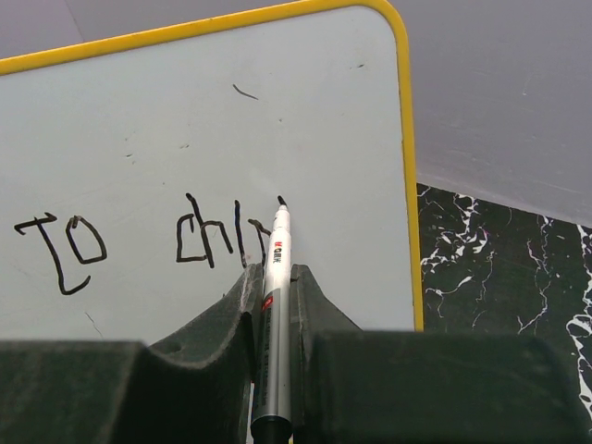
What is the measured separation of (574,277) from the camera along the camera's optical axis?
0.384m

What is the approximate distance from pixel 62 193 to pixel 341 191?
5.52 inches

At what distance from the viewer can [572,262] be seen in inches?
15.61

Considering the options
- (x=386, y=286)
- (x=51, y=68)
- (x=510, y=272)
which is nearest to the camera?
(x=51, y=68)

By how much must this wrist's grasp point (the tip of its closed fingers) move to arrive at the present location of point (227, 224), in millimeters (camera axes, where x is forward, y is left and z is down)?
(68, 30, -18)

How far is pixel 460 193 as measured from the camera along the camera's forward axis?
475mm

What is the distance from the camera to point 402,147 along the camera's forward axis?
0.206m

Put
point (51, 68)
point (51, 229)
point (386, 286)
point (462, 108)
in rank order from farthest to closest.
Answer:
point (462, 108)
point (386, 286)
point (51, 229)
point (51, 68)

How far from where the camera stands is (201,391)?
0.153 feet

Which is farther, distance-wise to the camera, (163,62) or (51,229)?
(51,229)

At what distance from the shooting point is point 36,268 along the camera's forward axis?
209mm

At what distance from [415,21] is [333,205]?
27.7 centimetres

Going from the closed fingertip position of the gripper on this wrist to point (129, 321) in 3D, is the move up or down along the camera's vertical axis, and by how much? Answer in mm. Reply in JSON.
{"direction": "down", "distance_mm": 39}

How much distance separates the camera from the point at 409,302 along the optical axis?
23.8cm

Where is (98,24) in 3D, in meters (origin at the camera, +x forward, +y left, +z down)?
(0.625, 0.308, -0.308)

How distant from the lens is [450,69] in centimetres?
41.0

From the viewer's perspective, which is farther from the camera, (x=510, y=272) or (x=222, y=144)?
(x=510, y=272)

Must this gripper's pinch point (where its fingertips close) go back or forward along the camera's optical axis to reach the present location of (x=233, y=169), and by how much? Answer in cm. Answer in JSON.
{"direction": "forward", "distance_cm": 5.6}

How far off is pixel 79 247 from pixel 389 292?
0.566 ft

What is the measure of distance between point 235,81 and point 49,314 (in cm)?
16.2

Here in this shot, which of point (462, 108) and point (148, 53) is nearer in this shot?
point (148, 53)

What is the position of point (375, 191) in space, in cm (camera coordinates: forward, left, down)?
(21.7, -4.3, -1.6)

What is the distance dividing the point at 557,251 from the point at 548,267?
0.088ft

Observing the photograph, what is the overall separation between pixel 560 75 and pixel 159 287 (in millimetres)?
387

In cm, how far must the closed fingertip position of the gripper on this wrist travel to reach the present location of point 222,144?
8.1

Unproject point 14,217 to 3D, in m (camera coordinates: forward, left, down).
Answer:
(0.196, 0.138, -0.002)

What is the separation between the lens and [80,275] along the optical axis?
0.214 m
